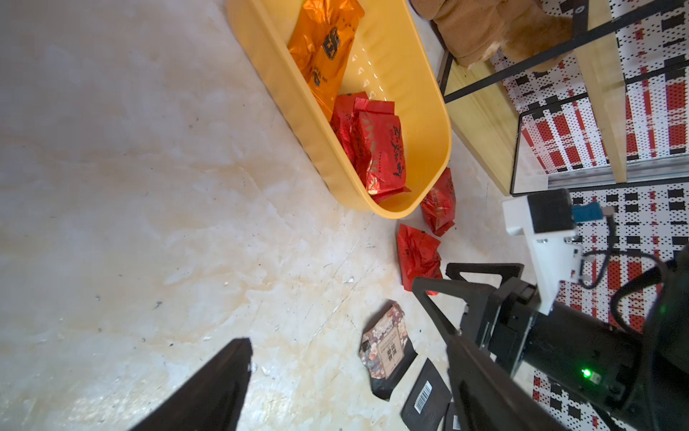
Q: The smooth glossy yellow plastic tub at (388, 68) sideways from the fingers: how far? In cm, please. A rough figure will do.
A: The left-right offset of the smooth glossy yellow plastic tub at (388, 68) with respect to the end effector is 5 centimeters to the right.
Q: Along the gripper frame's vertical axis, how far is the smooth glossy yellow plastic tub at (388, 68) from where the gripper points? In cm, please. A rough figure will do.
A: The gripper's vertical error to the smooth glossy yellow plastic tub at (388, 68), expressed in its own frame, is 10 centimeters up.
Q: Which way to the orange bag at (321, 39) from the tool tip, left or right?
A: To line up with the orange bag at (321, 39), the gripper must shift left.
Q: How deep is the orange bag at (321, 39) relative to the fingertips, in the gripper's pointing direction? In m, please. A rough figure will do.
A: For the fingertips to be even with the orange bag at (321, 39), the arm must advance 0.22 meters.
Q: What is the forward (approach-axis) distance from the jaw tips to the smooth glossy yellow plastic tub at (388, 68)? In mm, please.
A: Measured along the approach axis, the fingertips are short of the smooth glossy yellow plastic tub at (388, 68) by 266 millimeters.
